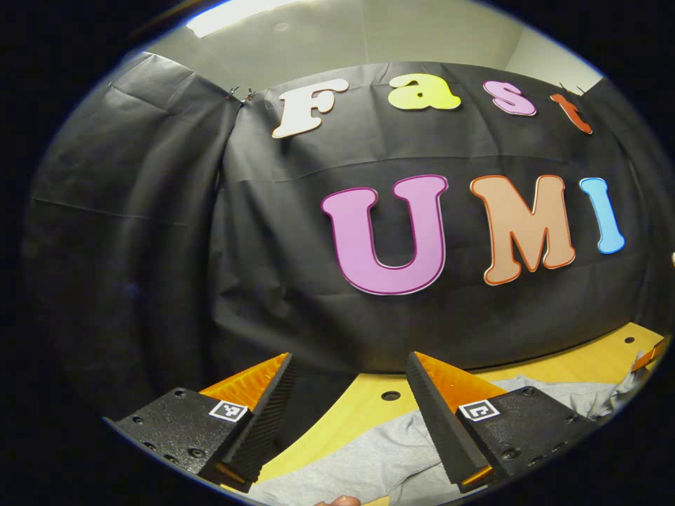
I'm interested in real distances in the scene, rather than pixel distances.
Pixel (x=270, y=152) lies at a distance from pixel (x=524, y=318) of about 38 in.
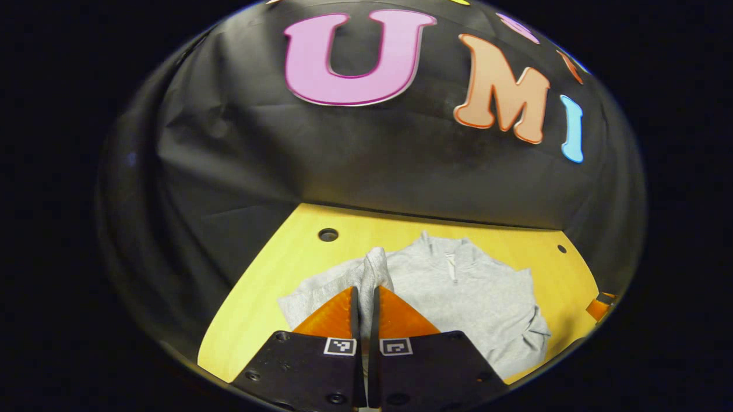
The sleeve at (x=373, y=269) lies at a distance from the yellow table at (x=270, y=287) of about 10 in.
